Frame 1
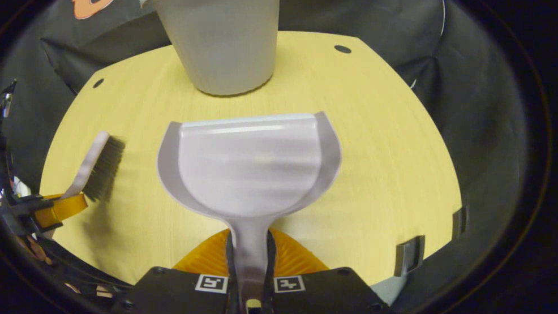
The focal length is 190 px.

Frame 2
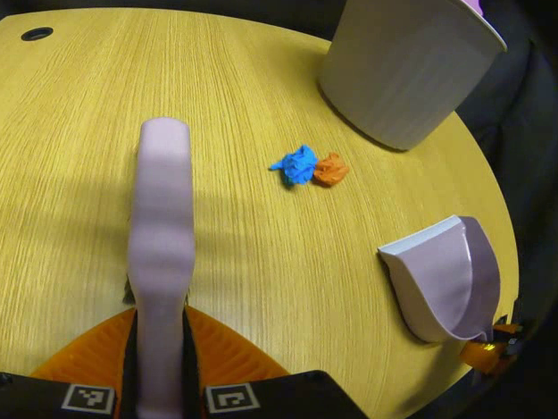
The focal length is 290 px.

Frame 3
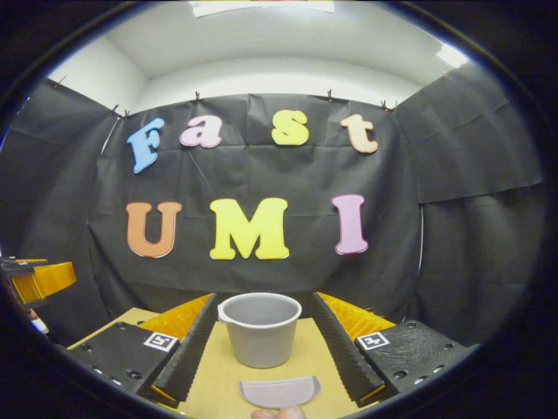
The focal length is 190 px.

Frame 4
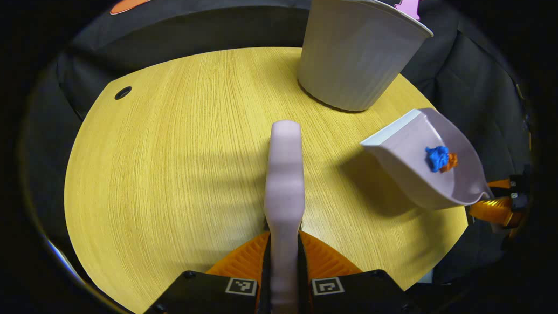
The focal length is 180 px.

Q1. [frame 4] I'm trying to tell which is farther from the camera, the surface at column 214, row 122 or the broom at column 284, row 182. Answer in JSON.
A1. {"result": "surface at column 214, row 122"}

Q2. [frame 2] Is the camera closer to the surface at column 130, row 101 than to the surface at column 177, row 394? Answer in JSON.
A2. {"result": false}

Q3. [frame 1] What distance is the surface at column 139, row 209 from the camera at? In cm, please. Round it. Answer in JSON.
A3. {"result_cm": 17}

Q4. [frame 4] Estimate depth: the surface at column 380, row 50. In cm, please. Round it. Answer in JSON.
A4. {"result_cm": 14}

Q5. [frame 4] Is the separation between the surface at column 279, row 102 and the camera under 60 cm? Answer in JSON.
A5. {"result": true}

